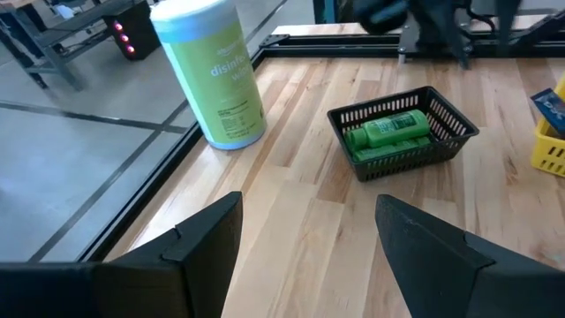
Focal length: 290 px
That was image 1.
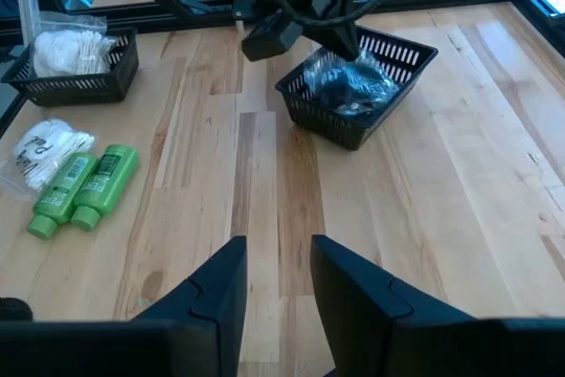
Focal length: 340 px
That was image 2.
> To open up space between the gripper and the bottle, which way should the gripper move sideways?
right
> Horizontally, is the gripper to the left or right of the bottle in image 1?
left
